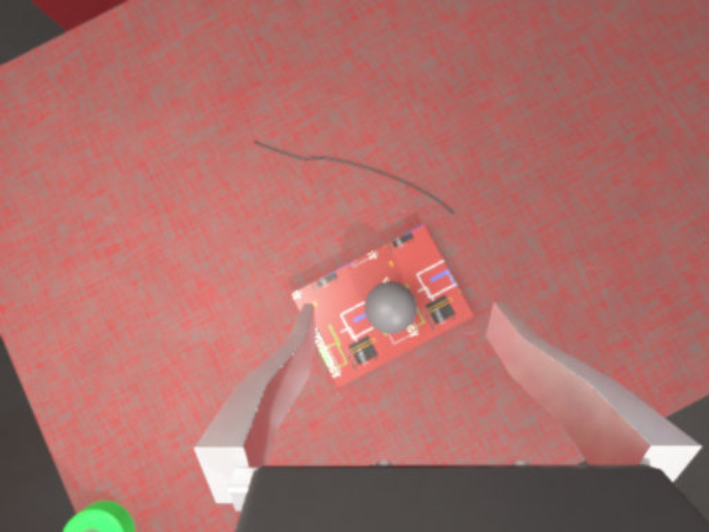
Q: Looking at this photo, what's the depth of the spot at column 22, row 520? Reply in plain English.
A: In camera coordinates, the spot at column 22, row 520 has a depth of 121.6 centimetres.
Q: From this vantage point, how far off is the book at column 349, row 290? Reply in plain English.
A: The camera is separated from the book at column 349, row 290 by 40.2 centimetres.
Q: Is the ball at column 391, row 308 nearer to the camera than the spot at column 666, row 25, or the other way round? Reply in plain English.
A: Of the spot at column 666, row 25 and the ball at column 391, row 308, the shallower in depth is the ball at column 391, row 308.
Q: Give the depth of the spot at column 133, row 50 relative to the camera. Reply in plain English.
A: In camera coordinates, the spot at column 133, row 50 has a depth of 45.3 centimetres.
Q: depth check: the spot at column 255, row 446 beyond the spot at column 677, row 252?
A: no
